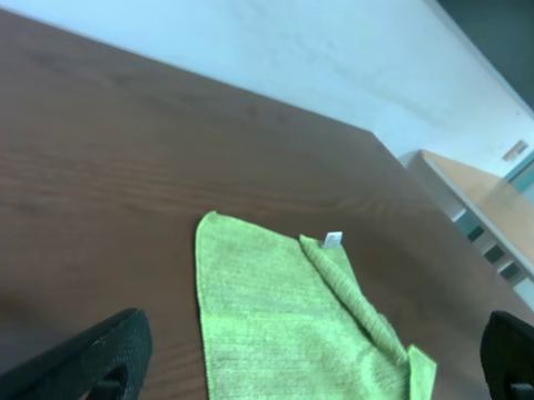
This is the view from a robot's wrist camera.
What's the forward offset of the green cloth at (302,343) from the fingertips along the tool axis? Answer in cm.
18.5
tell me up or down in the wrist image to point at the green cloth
down
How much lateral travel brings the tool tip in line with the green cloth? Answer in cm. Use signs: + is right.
-1.0
